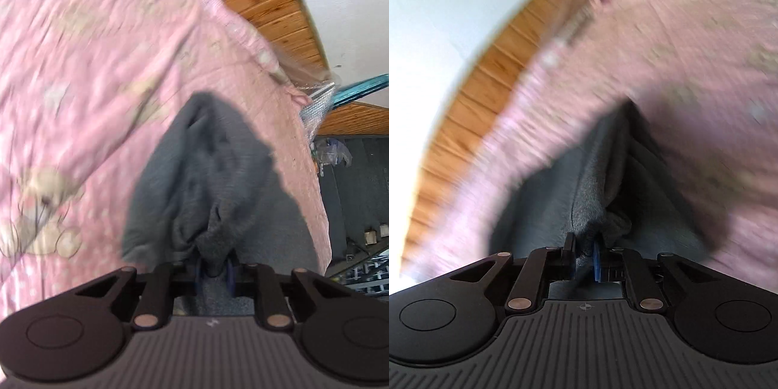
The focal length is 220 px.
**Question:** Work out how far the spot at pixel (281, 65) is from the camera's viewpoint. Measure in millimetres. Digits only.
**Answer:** 701

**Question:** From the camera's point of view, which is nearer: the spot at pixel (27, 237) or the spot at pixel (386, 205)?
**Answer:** spot at pixel (27, 237)

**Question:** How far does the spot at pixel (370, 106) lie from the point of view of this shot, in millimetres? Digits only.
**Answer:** 1038

